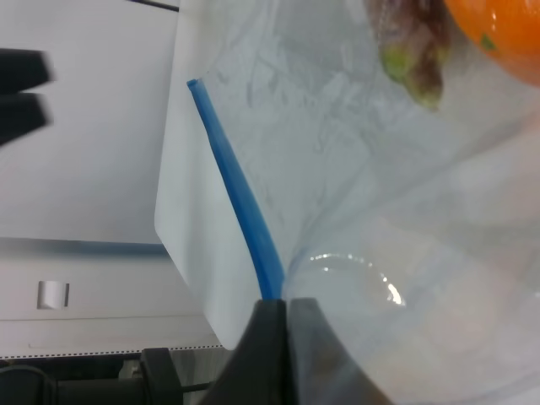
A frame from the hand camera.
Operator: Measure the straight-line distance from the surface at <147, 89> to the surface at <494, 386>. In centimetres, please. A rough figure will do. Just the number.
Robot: 66
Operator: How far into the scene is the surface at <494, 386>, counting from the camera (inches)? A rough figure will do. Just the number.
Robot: 8
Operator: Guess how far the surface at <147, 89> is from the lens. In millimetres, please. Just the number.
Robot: 762
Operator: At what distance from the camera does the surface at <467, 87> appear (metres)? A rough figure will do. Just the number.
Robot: 0.24
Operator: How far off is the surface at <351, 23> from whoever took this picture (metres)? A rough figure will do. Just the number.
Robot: 0.33
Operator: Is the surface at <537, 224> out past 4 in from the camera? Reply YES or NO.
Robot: YES
